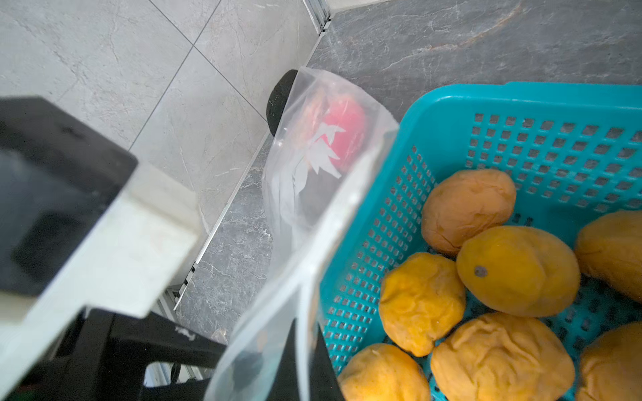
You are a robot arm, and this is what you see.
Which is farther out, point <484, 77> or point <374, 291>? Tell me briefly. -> From the camera's viewpoint, the farther of point <484, 77> and point <374, 291> is point <484, 77>.
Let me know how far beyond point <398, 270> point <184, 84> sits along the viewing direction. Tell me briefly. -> The camera's distance to point <184, 84> is greater than its distance to point <398, 270> by 7.9 inches.
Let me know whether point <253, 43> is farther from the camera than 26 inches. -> no
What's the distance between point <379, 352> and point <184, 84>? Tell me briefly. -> Measured point to point, point <379, 352> and point <184, 84> are 19.2 inches apart.
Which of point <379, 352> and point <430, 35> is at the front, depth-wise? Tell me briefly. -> Of point <379, 352> and point <430, 35>, the one in front from the camera's view is point <379, 352>.
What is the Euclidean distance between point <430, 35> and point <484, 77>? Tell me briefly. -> The distance separating point <430, 35> and point <484, 77> is roughly 4.8 inches.
